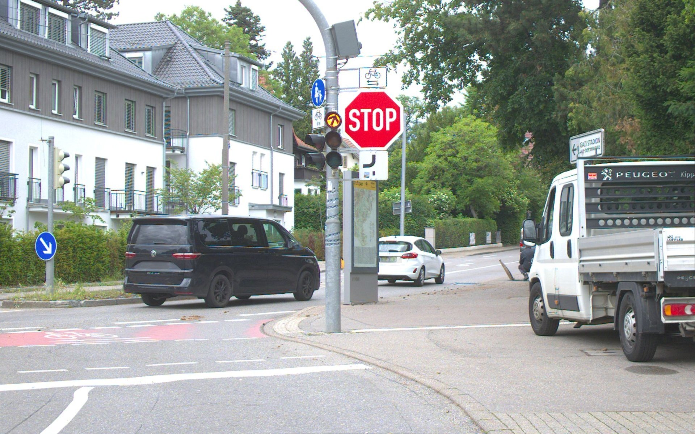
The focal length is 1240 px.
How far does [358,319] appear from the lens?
20.3 meters

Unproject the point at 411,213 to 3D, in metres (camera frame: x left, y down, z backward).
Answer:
(-3.89, 0.02, -73.07)

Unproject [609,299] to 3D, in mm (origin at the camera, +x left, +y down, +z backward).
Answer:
(-3099, 1012, -14552)

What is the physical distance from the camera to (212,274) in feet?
80.6

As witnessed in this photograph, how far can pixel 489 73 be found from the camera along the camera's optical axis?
98.8 ft

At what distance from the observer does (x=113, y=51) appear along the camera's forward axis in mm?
58763

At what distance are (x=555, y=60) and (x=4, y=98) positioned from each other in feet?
88.6

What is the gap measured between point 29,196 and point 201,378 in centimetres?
3985

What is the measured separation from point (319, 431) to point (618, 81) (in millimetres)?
15761

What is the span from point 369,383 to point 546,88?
17500 millimetres

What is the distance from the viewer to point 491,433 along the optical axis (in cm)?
833

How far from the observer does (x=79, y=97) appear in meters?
54.0

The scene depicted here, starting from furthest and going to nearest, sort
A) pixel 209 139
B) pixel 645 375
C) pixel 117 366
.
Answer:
pixel 209 139 > pixel 117 366 > pixel 645 375

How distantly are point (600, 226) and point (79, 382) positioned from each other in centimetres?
619

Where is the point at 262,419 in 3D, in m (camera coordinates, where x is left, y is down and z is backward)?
(0.62, 1.54, -9.31)

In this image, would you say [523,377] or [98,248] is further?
[98,248]

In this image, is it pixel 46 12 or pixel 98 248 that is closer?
pixel 98 248

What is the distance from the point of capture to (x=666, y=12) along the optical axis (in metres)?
19.3

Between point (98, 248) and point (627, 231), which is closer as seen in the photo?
point (627, 231)

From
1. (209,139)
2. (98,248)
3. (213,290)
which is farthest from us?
(209,139)

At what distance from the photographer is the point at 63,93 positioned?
52.8 m

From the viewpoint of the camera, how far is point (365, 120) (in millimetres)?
18046

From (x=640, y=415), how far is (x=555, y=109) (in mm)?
19433
